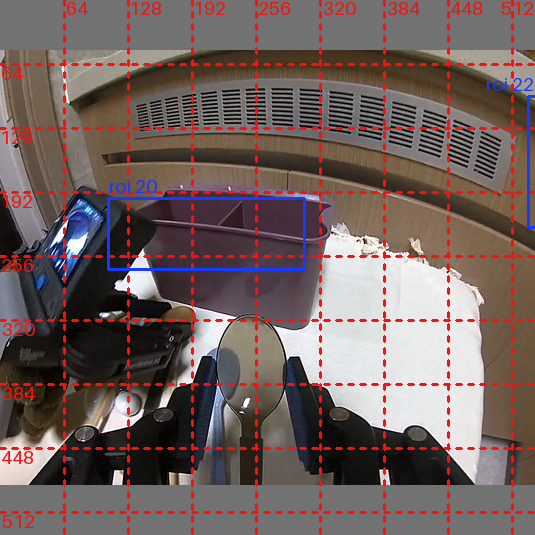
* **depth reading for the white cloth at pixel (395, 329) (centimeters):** 25
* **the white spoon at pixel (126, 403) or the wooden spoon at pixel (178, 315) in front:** white spoon
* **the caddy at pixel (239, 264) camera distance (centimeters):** 22
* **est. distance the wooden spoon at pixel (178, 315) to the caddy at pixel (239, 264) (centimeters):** 8
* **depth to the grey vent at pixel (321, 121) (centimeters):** 29
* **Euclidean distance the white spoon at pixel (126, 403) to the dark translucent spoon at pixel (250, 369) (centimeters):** 15
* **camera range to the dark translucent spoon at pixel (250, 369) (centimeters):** 11
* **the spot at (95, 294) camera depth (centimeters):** 12
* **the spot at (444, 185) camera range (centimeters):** 26
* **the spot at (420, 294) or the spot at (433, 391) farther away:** spot at (420, 294)
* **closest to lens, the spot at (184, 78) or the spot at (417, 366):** spot at (417, 366)
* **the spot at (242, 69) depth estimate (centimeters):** 28
